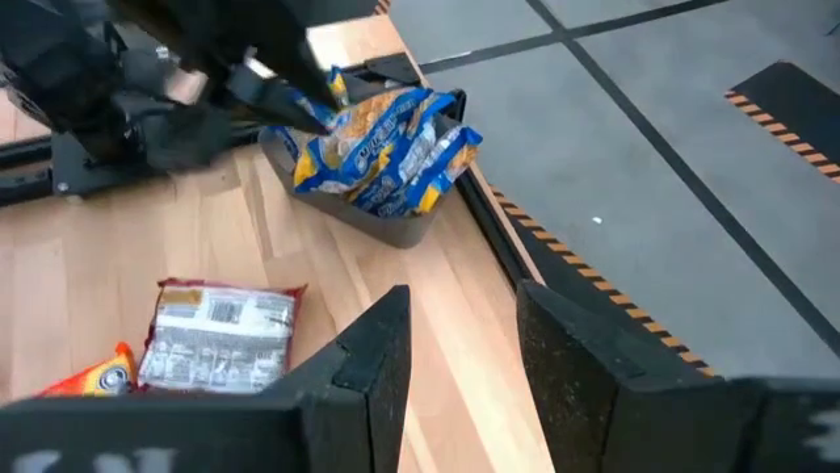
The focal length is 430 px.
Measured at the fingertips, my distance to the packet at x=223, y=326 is 34.3 centimetres.
